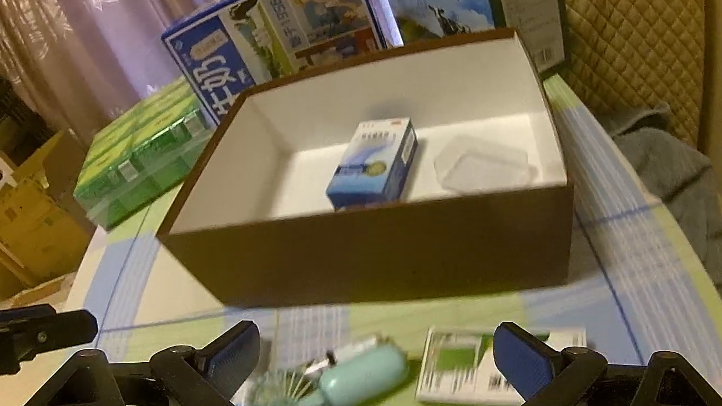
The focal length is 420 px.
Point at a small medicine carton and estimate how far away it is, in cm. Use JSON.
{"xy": [372, 171], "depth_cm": 42.1}
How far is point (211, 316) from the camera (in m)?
0.419
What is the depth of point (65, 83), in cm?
136.7
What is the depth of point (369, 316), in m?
0.358
